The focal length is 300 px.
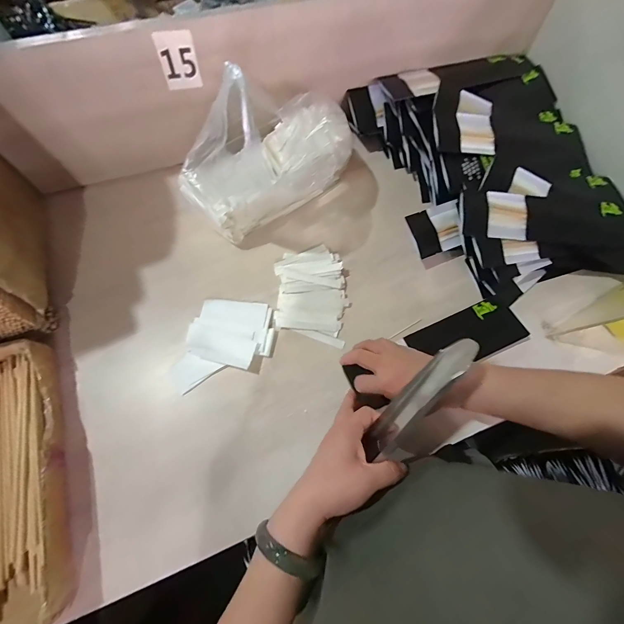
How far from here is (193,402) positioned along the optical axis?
0.421 metres

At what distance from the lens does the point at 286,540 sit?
263 millimetres

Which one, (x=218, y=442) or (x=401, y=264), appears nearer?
(x=218, y=442)

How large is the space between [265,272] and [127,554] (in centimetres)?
41.0

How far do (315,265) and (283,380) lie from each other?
18.3 cm

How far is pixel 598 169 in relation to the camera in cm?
52.4

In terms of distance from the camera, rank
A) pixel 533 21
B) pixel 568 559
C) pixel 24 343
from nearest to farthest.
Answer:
pixel 568 559, pixel 24 343, pixel 533 21

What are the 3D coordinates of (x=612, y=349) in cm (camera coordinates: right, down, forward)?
(45.3, 5.7, 44.7)

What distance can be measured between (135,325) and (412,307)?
0.437 meters

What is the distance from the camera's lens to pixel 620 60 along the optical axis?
16.93 inches

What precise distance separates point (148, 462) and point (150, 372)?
11.8cm

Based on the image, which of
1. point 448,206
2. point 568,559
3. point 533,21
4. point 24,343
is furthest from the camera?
point 533,21

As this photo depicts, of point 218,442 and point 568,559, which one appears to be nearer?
point 568,559

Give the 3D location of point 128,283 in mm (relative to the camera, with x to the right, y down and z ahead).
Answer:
(-292, -46, 470)

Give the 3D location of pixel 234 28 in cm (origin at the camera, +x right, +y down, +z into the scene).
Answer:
(-10.9, -40.0, 41.8)

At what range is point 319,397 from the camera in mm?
425

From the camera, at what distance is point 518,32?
21.75 inches

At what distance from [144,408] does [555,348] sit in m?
0.615

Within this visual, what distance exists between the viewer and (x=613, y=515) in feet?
0.677

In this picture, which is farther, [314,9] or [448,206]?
[314,9]

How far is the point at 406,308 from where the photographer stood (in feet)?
1.578

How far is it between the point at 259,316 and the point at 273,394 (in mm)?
119

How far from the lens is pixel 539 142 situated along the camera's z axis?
526 mm
